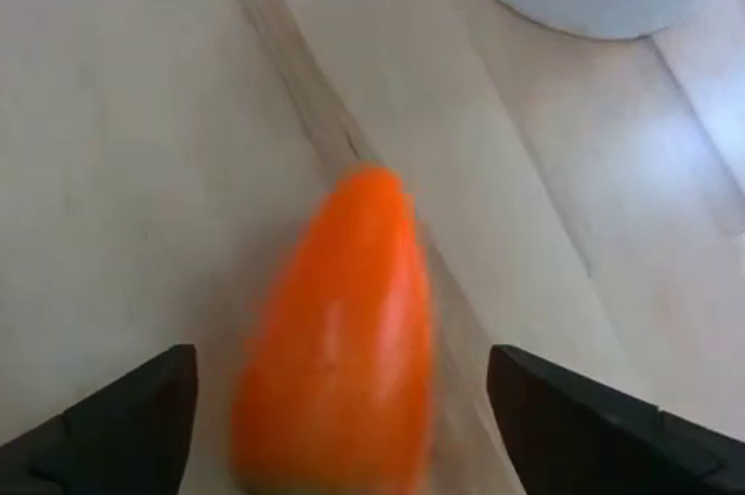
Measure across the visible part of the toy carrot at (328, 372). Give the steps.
Real span ≈ 3.7 cm
Opposite edges: (244, 364), (432, 384)
Span in the image = √((432 - 244)² + (384 - 364)²) = 189 px
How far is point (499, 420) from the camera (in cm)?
10.4
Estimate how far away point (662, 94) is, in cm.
15.4
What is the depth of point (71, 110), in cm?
12.9
